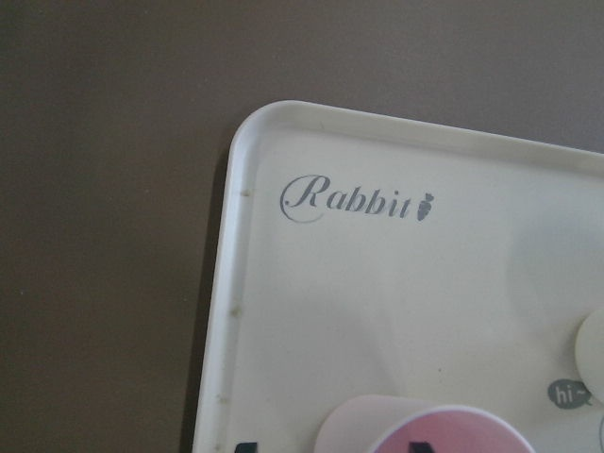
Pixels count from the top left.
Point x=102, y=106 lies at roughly 8.9in from the camera.
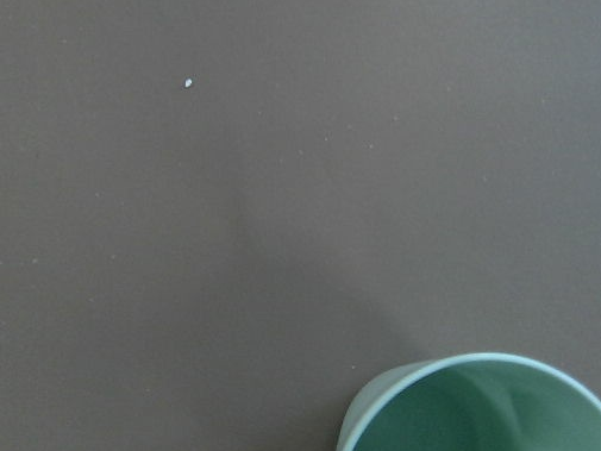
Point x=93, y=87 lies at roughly 10.2in from the camera.
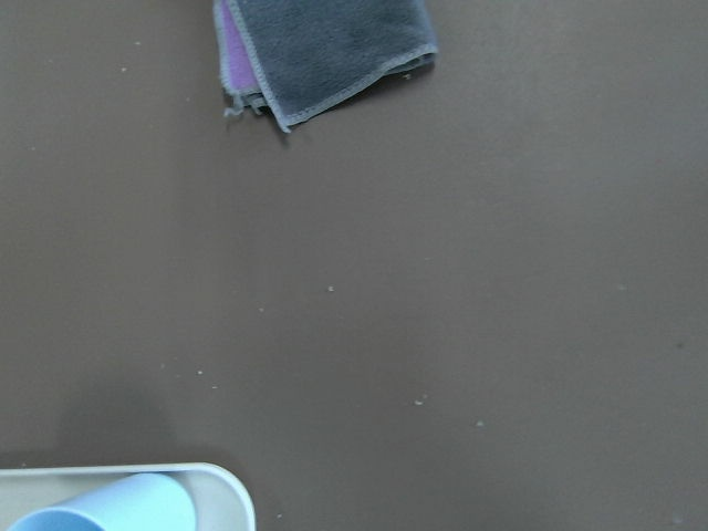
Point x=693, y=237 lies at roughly 11.1in from the camera.
